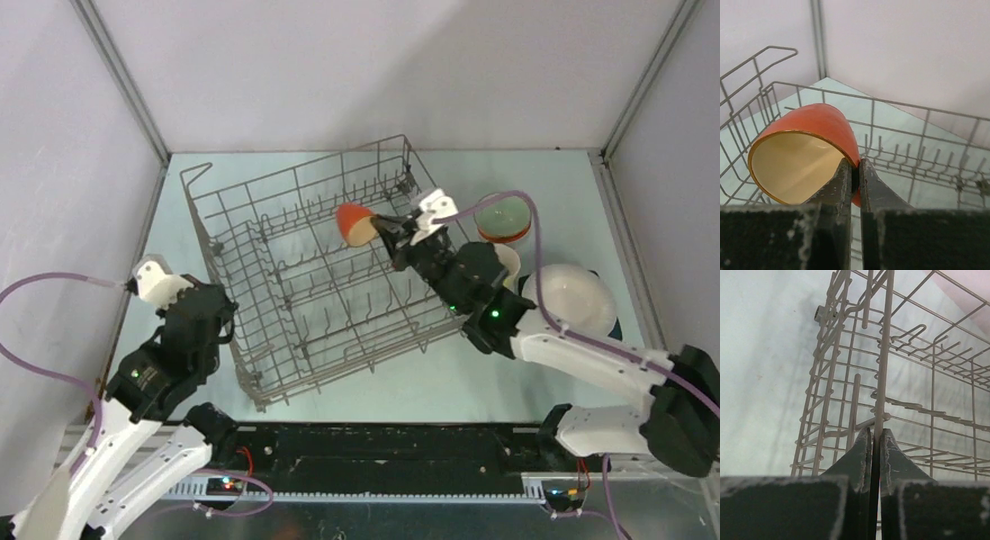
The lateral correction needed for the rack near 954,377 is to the right.
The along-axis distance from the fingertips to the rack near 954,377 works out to 0.296 metres.
